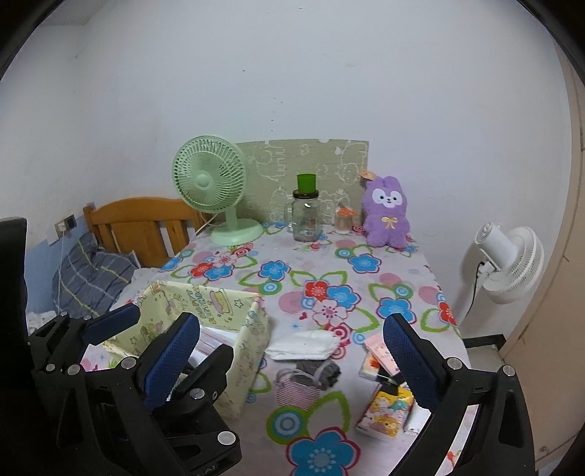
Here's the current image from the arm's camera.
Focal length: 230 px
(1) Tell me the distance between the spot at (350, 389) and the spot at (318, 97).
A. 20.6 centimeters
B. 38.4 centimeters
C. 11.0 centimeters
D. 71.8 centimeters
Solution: D
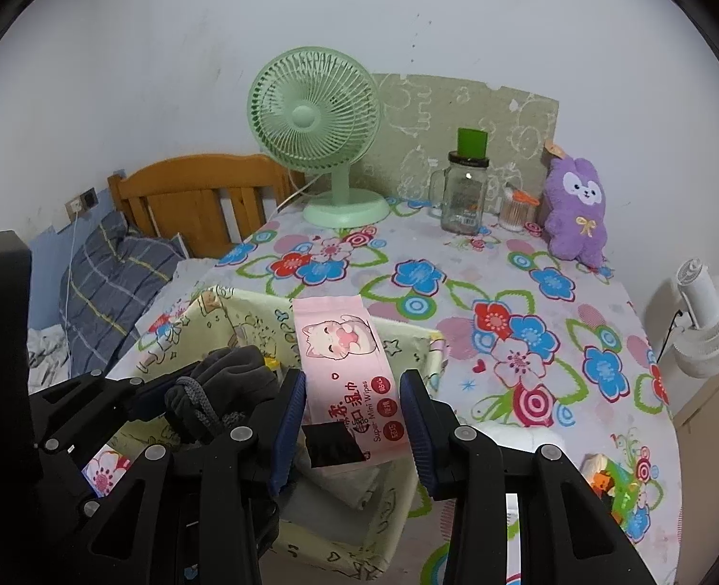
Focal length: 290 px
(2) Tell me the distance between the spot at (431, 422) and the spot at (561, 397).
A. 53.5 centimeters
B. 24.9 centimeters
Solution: B
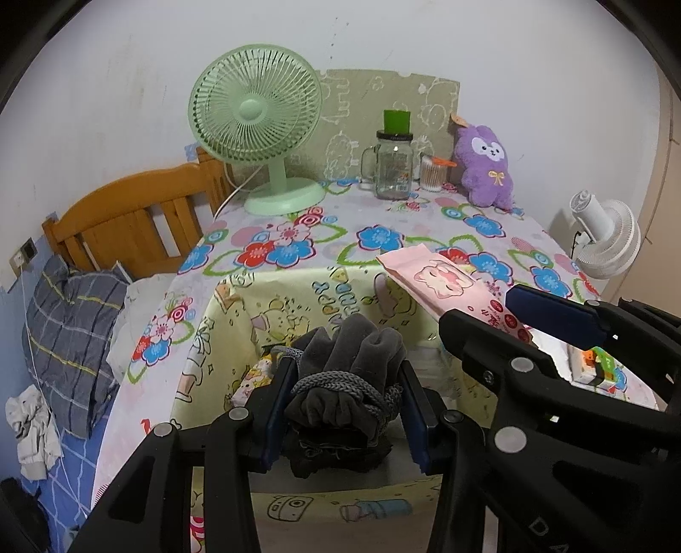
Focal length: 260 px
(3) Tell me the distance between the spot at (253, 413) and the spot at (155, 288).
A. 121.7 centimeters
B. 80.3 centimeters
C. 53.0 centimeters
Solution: C
